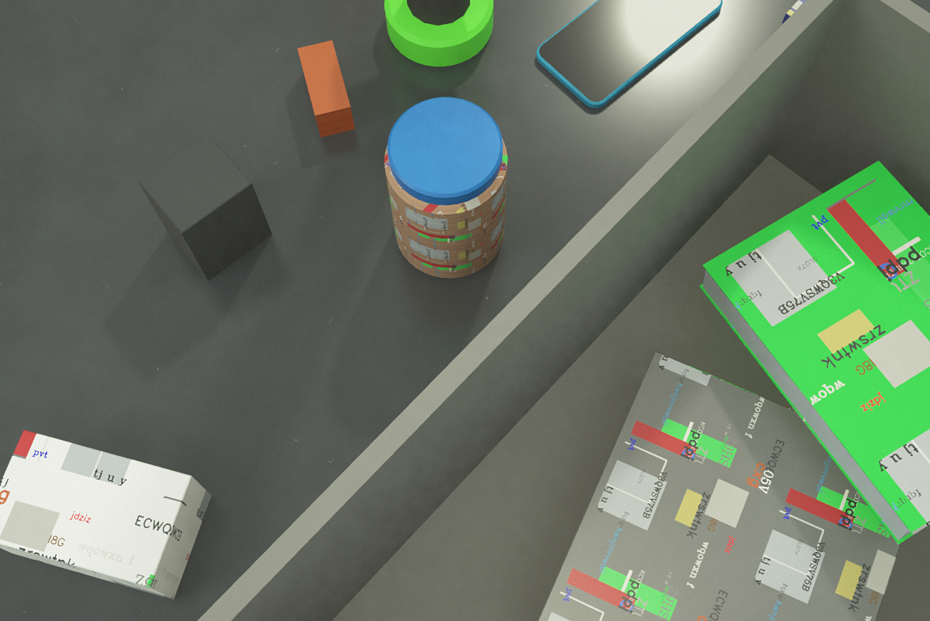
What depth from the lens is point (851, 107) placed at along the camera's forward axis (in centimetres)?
79.3

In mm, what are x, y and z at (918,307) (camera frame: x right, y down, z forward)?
(300, -2, 733)

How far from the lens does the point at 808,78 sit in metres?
0.804

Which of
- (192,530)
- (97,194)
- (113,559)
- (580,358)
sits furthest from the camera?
(97,194)

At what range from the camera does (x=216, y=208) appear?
802 mm

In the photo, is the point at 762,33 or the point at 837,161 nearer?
the point at 837,161

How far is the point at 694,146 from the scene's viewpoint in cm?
67.0

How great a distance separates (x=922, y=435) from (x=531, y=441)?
0.880 feet

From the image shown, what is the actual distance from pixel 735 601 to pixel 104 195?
579 mm

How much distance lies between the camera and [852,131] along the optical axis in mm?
811

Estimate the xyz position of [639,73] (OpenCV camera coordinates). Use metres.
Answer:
(0.147, -0.200, 0.933)

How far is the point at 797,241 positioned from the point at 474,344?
0.276 m

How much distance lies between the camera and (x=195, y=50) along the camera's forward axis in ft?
3.138

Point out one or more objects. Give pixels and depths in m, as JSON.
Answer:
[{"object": "block", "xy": [326, 89], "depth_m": 0.900}]

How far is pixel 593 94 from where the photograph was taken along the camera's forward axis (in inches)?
36.41

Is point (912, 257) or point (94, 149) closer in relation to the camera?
point (912, 257)

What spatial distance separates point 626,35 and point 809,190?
20.3 cm

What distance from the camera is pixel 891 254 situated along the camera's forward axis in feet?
2.464
